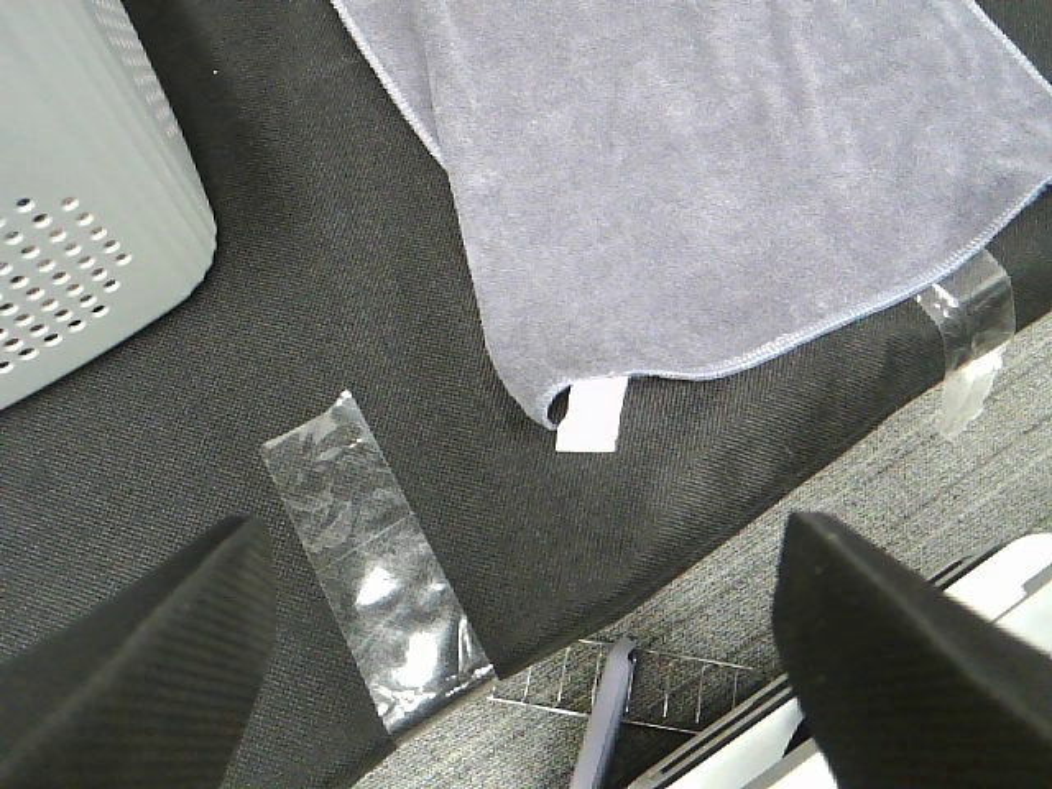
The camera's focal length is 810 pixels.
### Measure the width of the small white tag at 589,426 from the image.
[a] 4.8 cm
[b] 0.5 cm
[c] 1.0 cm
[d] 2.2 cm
[d]

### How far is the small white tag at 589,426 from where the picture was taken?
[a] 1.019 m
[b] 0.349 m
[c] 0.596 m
[b]

